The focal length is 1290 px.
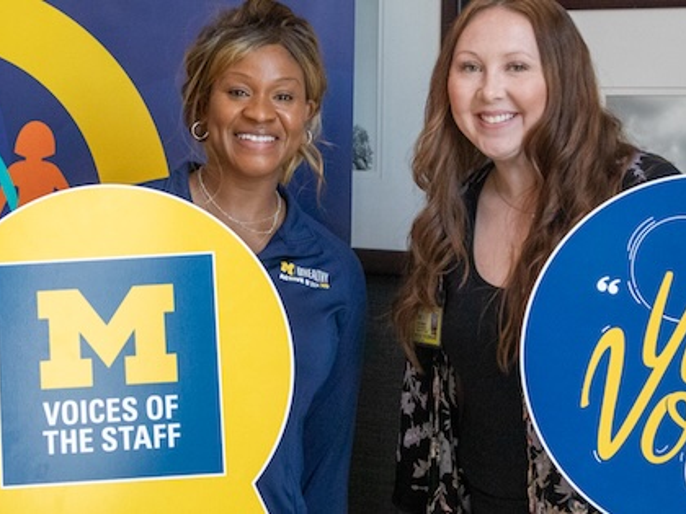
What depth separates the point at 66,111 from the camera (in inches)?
97.4

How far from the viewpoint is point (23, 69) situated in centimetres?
246

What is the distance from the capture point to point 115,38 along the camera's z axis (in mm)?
2459

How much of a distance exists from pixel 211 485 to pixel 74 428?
19cm

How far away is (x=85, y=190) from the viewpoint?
1644 millimetres

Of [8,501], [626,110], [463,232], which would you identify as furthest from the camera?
[626,110]

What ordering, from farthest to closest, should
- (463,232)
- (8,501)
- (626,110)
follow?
(626,110) > (463,232) > (8,501)

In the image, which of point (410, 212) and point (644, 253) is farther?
point (410, 212)

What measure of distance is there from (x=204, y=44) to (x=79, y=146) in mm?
548

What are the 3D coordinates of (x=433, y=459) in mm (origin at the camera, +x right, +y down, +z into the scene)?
(137, 308, 1978)

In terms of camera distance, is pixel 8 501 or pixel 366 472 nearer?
pixel 8 501

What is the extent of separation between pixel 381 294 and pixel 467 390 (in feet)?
2.15

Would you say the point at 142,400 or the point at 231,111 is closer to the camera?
the point at 142,400

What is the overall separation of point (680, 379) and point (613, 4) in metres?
0.88

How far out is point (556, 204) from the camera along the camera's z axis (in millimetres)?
1808

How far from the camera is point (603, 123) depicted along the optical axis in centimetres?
186

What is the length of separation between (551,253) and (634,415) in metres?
0.24

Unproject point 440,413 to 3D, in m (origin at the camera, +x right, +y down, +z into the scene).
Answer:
(0.15, 0.24, 1.95)

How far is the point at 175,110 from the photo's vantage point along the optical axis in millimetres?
2477

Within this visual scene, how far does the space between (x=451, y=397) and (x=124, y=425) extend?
1.77 ft

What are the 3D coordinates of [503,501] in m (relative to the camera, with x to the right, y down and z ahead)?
(0.23, 0.35, 1.89)

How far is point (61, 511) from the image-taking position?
1.61 metres

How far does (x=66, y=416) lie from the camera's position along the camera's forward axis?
1610 millimetres
